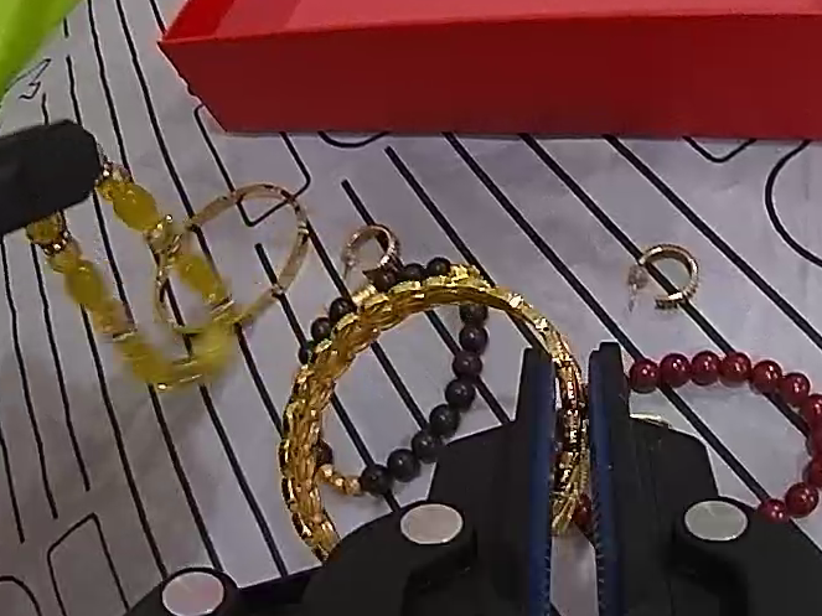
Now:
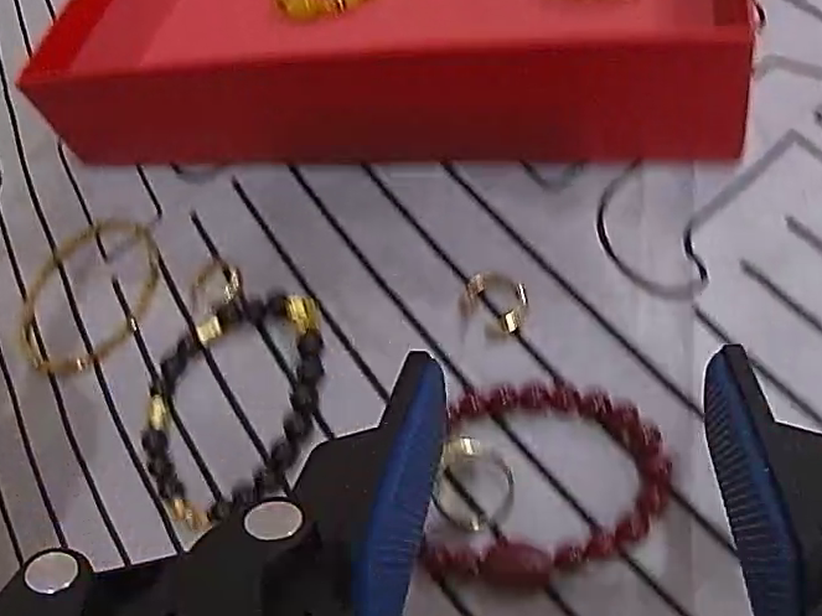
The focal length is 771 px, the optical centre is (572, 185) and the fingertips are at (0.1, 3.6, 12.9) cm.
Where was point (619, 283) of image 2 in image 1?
[787, 257]
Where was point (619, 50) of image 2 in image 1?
[787, 22]
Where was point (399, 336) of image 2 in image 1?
[564, 306]
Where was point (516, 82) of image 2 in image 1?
[692, 52]
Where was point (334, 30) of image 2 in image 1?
out of view
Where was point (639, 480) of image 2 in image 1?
[807, 451]
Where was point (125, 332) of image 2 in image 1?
[270, 296]
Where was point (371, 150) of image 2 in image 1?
[529, 122]
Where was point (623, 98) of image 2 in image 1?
[789, 74]
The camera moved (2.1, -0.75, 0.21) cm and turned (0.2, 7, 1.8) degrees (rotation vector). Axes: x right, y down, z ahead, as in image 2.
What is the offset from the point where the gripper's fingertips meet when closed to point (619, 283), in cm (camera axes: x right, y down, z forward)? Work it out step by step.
In image 1: (787, 257)
Lens distortion: too large to triangulate
Depth by eye ≈ 20.4 cm
Right of the camera = (x − centre x) × depth ÷ focal length = (619 − 572) × 20.4 ÷ 771 = 1.2 cm
Down from the camera = (y − centre y) × depth ÷ focal length = (283 − 185) × 20.4 ÷ 771 = 2.6 cm
From the fingertips = (right, down, depth) − fingertips = (1.2, 2.6, 20.4) − (0.1, 3.6, 12.9) = (1.1, -1.0, 7.5) cm
Between the fingers? no
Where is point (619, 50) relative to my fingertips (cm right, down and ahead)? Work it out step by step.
In image 1: (787, 22)
Lens distortion: too large to triangulate
Depth by eye ≈ 18.5 cm
Right of the camera = (x − centre x) × depth ÷ focal length = (619 − 572) × 18.5 ÷ 771 = 1.1 cm
Down from the camera = (y − centre y) × depth ÷ focal length = (50 − 185) × 18.5 ÷ 771 = -3.2 cm
From the fingertips = (right, down, depth) − fingertips = (1.1, -3.2, 18.5) − (0.1, 3.6, 12.9) = (1.0, -6.8, 5.6) cm
Between the fingers? no
